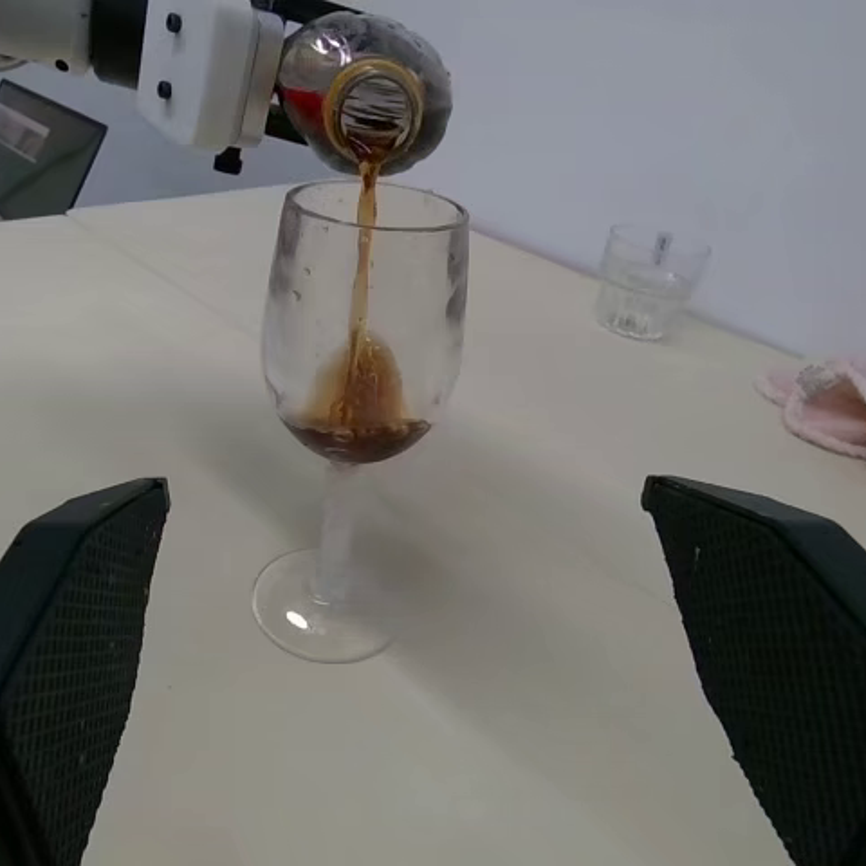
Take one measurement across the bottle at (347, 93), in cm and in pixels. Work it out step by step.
Real size: about 5.9 cm
Endpoints: (278, 93), (450, 93)
Size in pixels = 450 - 278 = 172 px
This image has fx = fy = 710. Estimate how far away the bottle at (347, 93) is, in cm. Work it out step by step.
Depth = focal length * real size / size in pixels = 710 * 5.9 / 172 = 24.4 cm
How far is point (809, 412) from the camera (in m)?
0.514
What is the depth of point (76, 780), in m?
0.069
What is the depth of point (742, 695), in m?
0.079
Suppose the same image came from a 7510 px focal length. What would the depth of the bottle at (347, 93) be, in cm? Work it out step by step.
Depth = focal length * real size / size in pixels = 7510 * 5.9 / 172 = 257.6 cm
